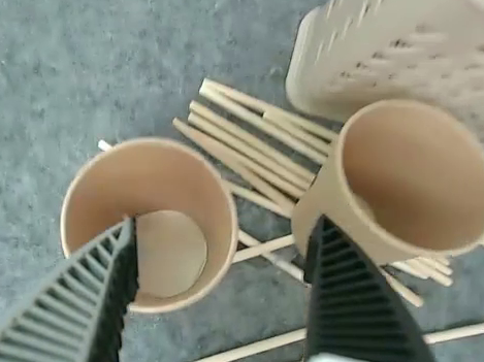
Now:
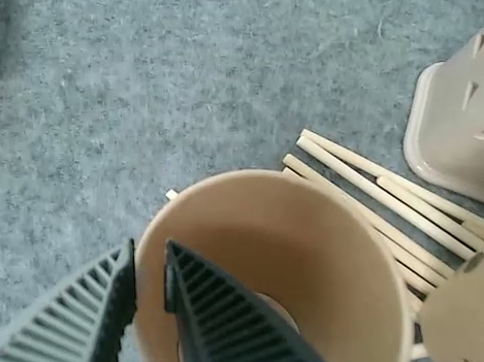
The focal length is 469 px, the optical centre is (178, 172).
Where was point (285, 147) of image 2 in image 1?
[190, 96]
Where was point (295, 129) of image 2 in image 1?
[198, 79]
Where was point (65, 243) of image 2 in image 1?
[25, 190]
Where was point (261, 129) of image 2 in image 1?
[170, 82]
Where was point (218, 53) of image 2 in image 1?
[131, 19]
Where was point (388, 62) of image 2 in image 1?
[275, 11]
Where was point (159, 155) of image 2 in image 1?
[90, 113]
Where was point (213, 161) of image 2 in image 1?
[133, 114]
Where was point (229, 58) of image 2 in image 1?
[141, 22]
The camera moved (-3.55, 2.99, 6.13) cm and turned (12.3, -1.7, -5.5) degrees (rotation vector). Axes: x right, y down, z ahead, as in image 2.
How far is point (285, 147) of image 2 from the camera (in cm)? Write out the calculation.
Match in image 1: (190, 96)
Lens distortion: small
With the camera's turn undone = (190, 96) rotated by (-12.3, 1.7, 5.5) degrees = (206, 199)
Parallax in x = 206 − 285 = -79 px
Pixels from centre = 206 − 178 = 28 px
Depth = (focal length × move right − pixels from centre × move ahead) / parallax = (469 × (-3.55) − 28 × 6.13) / (-79) = (-1664.95 − 171.64) / (-79) = -1836.59 / (-79) = 23.2 cm
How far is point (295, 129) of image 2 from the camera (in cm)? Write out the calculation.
Match in image 1: (198, 79)
Lens distortion: small
With the camera's turn undone = (198, 79) rotated by (-12.3, 1.7, 5.5) degrees = (215, 184)
Parallax in x = 215 − 295 = -80 px
Pixels from centre = 215 − 178 = 37 px
Depth = (focal length × move right − pixels from centre × move ahead) / parallax = (469 × (-3.55) − 37 × 6.13) / (-80) = (-1664.95 − 226.81) / (-80) = -1891.76 / (-80) = 23.6 cm
